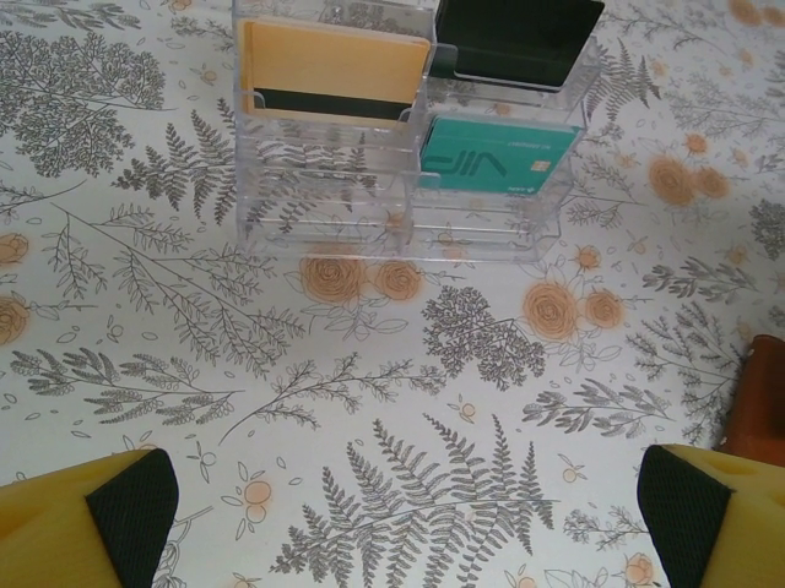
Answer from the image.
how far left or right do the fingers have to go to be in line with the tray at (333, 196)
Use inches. left: 1.7 inches
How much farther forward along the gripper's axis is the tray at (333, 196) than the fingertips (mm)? approximately 237 millimeters
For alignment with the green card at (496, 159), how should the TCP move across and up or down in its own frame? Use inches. right: 2.2 inches / up: 0.8 inches
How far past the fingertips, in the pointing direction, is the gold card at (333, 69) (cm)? approximately 19.9 centimeters
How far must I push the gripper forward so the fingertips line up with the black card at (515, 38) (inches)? approximately 9.0 inches
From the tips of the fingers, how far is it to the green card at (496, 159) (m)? approximately 0.230 meters
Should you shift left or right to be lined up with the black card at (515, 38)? right
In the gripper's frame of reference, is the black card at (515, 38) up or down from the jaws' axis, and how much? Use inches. up: 3.3 inches
